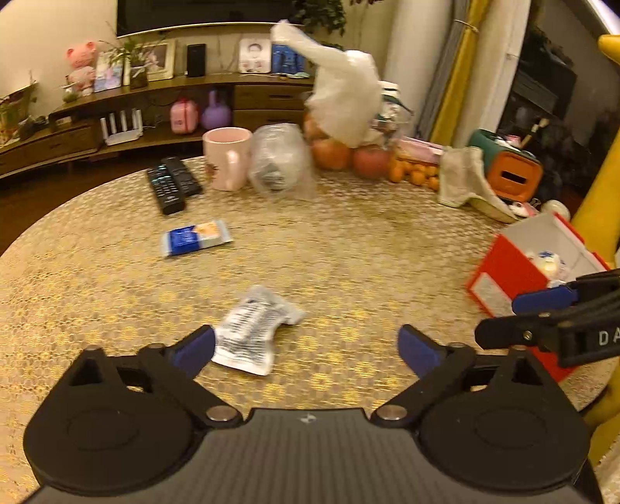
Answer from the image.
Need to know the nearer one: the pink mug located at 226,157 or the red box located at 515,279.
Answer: The red box
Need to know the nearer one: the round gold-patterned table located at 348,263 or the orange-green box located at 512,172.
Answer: The round gold-patterned table
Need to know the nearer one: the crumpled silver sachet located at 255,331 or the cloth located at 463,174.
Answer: The crumpled silver sachet
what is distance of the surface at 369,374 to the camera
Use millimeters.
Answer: 279 mm
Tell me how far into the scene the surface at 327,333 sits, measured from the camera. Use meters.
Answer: 0.311 m
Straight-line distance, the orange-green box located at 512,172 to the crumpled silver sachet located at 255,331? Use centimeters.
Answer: 68.7 cm
